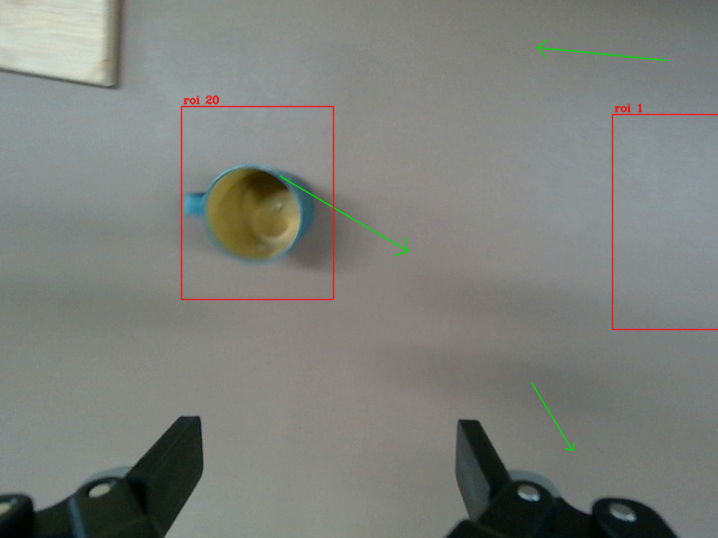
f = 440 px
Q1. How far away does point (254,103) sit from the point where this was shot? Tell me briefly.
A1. The depth of point (254,103) is 43.0 cm.

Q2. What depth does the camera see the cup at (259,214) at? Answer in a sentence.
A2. The cup at (259,214) lies at roughly 45.3 cm from the camera.

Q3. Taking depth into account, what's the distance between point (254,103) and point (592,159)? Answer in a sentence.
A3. The direct distance between point (254,103) and point (592,159) works out to 34.2 cm.

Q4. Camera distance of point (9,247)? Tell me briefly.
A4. The photo places point (9,247) at a depth of 47.0 cm.

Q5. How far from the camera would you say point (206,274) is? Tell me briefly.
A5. Point (206,274) sits 46.9 cm from the camera.

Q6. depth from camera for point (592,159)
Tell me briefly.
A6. The photo places point (592,159) at a depth of 42.9 cm.

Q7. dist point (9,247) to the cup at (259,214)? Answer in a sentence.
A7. Point (9,247) and the cup at (259,214) sit about 28.1 cm from each other.

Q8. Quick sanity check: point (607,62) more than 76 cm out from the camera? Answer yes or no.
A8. no

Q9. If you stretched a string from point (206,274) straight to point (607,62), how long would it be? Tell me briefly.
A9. distance from point (206,274) to point (607,62) is roughly 45.4 cm

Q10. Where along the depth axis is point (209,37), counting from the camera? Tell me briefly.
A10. The z-distance from the camera to point (209,37) is 41.9 cm.

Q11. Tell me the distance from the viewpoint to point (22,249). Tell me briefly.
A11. The depth of point (22,249) is 47.1 cm.

